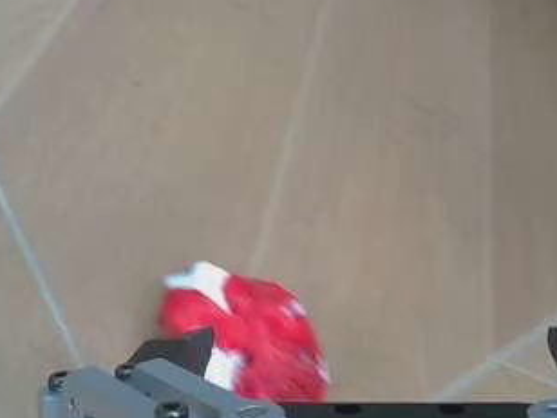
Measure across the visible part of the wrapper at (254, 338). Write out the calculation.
Physical size ≈ 7.0 cm
Opposite edges: (159, 309), (322, 359)
Size in pixels = √((322 − 159)² + (359 − 309)²) = 170 px
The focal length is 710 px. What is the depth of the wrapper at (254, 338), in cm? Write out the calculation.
Distance = focal length × physical size / size in pixels = 710 × 7.0 / 170 = 29.2 cm
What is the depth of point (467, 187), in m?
0.468
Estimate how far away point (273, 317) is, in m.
0.298
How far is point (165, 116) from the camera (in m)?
0.378
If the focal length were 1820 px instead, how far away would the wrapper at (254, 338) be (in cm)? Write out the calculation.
Distance = focal length × physical size / size in pixels = 1820 × 7.0 / 170 = 74.9 cm
